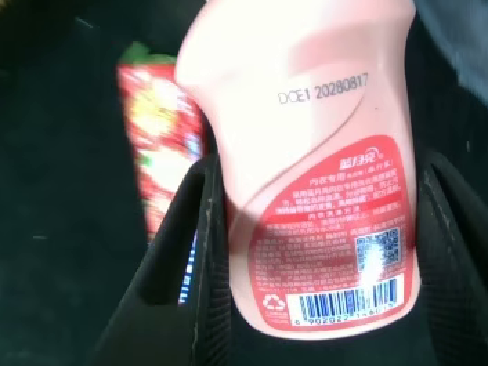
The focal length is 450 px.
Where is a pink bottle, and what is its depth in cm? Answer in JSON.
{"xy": [308, 138], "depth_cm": 9.1}
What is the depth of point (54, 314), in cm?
23.2
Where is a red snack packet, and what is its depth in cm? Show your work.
Position in the image: (152, 138)
Edge pixels: (131, 143), (201, 129)
Apparent span = sqrt((201 - 131)^2 + (143 - 129)^2) = 71 px
Real span ≈ 3.1 cm
Depth = focal length * real span / apparent span = 450 * 3.1 / 71 = 19.6 cm
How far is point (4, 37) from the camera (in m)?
0.189
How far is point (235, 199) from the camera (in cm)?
10.3
